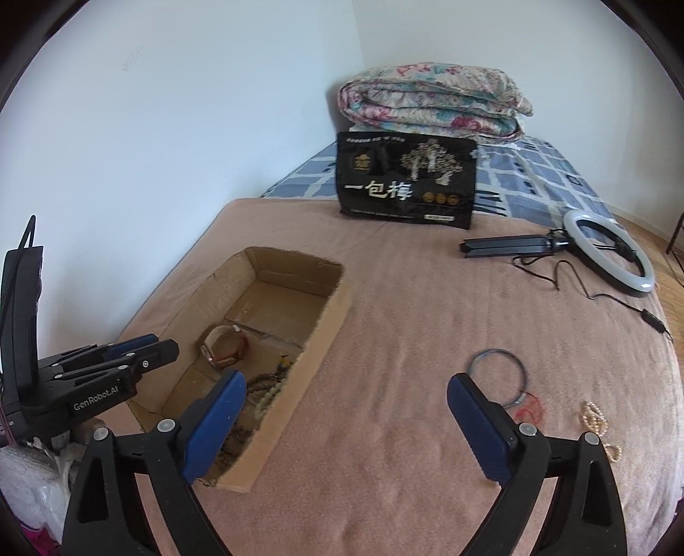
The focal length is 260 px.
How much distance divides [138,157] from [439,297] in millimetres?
556

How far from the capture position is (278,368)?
0.259 meters

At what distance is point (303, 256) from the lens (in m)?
0.308

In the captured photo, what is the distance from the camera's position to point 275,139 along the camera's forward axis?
0.651m

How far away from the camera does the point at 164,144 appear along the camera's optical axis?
1.184ft

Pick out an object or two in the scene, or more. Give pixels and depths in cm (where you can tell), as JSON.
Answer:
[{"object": "red-and-tan strap", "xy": [225, 349], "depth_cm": 30.1}, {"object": "long brown bead string", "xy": [265, 379]}, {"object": "black snack bag", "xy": [406, 180], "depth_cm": 39.0}, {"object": "folded floral quilt", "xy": [436, 103], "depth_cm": 72.8}, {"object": "open cardboard box", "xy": [329, 312], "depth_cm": 25.5}, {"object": "small pearl chain", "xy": [597, 421]}]

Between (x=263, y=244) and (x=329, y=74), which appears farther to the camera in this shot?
(x=329, y=74)

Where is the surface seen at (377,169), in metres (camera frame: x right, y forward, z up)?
(0.055, 0.395, 0.209)

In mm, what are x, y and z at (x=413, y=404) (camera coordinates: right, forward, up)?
(67, 231, -103)

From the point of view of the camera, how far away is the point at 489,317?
0.282 metres

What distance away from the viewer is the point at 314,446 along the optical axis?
21.6 cm

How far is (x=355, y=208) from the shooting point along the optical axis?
44.1 centimetres

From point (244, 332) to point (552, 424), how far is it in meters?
0.367

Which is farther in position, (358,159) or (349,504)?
(358,159)

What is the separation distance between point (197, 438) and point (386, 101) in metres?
1.075

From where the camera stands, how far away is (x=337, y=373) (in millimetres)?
268

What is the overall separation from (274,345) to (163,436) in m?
0.237

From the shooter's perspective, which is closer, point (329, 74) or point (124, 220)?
point (124, 220)
